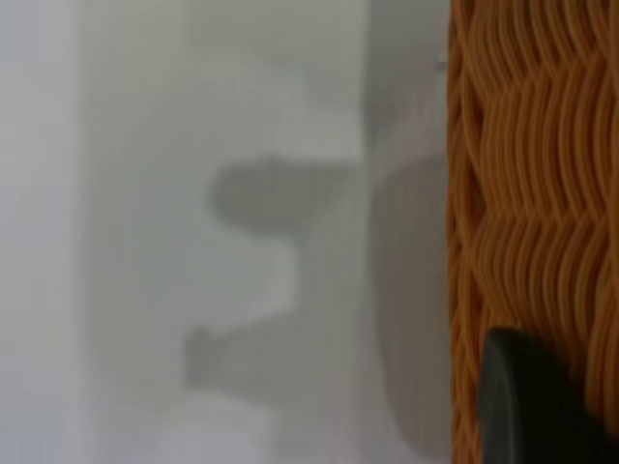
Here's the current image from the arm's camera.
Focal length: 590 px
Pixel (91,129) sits 24.8 cm from the camera.
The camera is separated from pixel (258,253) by 25.1 cm.
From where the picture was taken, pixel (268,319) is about 25.3 cm away.
